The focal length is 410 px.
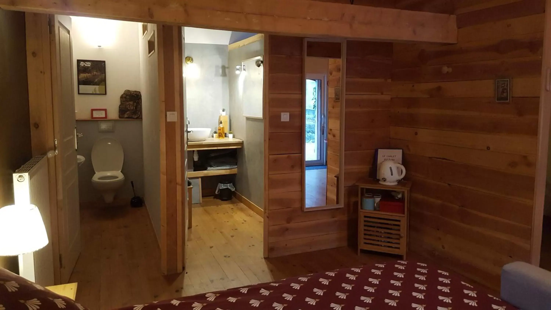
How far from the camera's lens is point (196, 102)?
577 centimetres

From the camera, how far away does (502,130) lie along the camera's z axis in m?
2.92

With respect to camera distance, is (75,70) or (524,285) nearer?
(524,285)

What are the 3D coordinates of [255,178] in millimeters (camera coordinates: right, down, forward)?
(-247, 294, 5039)

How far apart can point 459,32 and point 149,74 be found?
113 inches

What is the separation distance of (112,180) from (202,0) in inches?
119

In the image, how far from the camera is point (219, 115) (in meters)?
5.91

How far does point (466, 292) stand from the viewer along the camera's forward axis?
1.81m

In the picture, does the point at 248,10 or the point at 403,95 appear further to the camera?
the point at 403,95

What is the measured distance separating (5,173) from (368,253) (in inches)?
114

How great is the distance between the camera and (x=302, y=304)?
5.55 ft

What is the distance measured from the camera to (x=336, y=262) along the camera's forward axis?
3.54m

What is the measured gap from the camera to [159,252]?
3756 millimetres

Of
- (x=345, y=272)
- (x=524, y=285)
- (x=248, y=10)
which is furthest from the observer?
(x=248, y=10)

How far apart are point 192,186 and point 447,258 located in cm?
316

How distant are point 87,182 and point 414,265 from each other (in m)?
4.46

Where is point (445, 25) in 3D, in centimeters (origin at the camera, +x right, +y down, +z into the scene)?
(132, -100, 318)

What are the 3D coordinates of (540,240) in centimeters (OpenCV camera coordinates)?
(184, 59, 285)

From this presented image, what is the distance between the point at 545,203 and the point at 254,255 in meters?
3.56

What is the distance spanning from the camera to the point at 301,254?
3.72m

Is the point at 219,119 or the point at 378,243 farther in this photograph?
the point at 219,119

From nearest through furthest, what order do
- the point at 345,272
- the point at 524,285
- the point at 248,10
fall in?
the point at 524,285 < the point at 345,272 < the point at 248,10

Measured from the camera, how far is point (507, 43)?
2.86m
